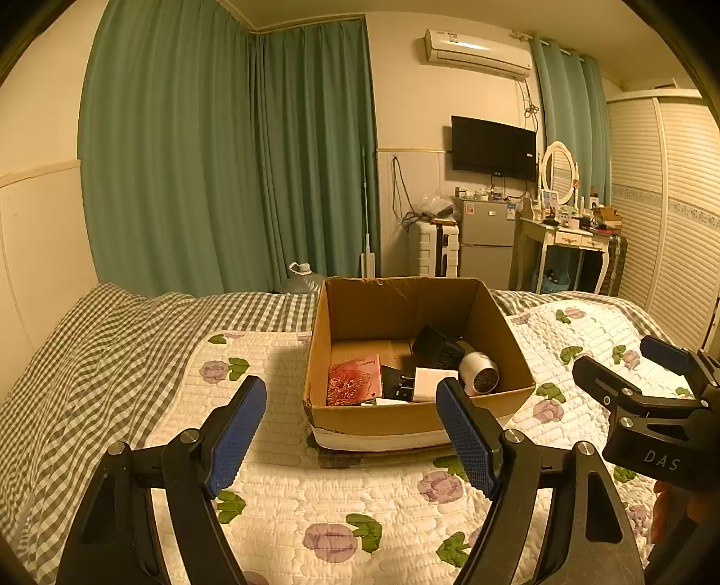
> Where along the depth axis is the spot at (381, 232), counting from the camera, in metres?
It's roughly 2.048 metres from the lens.
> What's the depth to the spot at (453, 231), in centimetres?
157.5 centimetres or so.
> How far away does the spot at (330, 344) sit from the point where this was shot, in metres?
I'd say 0.374 metres.
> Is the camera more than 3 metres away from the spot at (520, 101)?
No.
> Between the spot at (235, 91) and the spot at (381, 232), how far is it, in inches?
About 60.8 inches, straight-line.
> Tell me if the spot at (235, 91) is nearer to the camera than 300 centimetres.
Yes.
